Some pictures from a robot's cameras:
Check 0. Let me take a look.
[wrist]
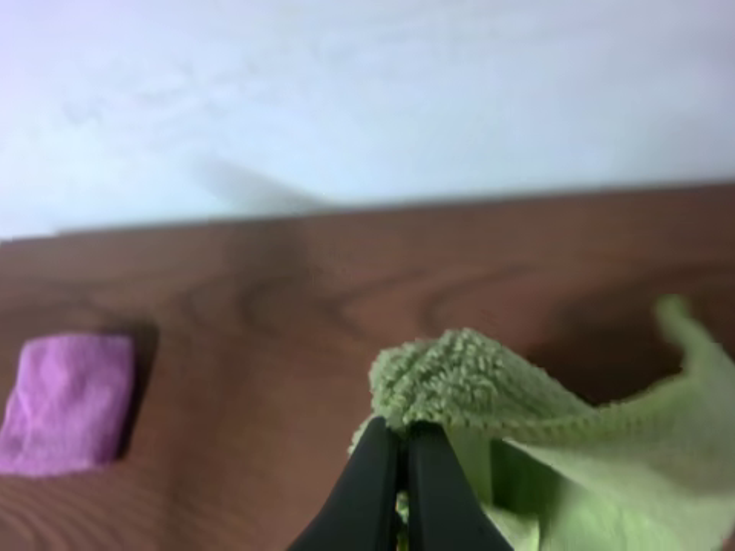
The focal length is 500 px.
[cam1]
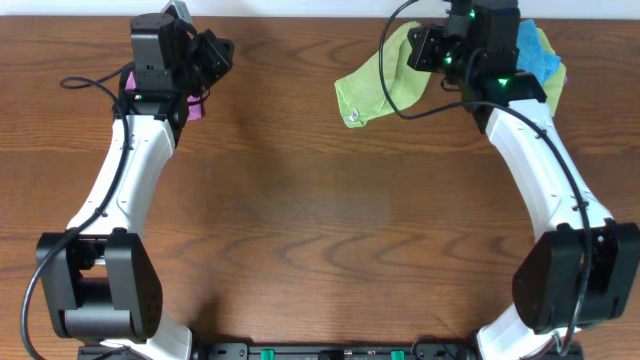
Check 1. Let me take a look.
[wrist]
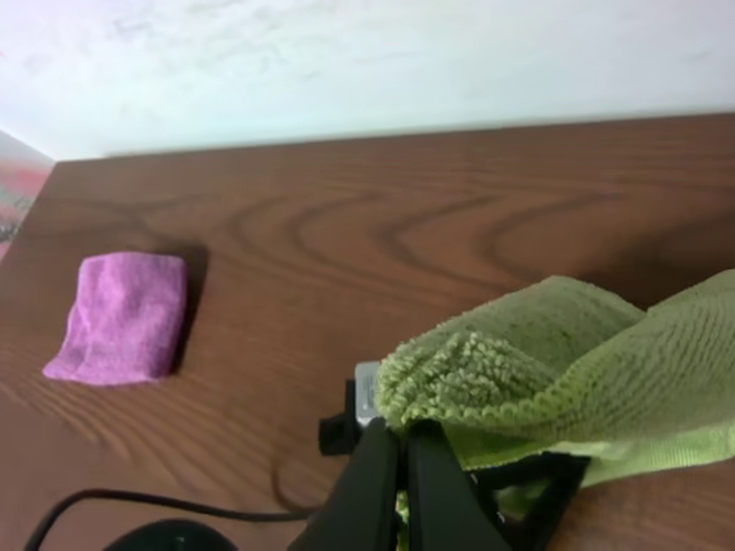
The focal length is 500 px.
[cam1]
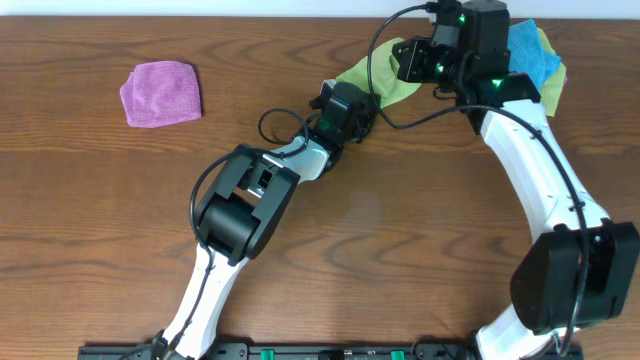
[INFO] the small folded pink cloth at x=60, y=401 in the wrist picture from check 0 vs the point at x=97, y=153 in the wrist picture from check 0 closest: The small folded pink cloth at x=60, y=401 in the wrist picture from check 0.
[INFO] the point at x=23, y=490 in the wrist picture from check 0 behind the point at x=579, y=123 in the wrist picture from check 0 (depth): 6.8 in.
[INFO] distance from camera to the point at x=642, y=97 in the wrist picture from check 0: 12.6 in.
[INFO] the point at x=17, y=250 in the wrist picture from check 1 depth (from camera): 31.8 in.
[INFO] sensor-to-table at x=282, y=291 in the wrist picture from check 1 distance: 18.1 in.
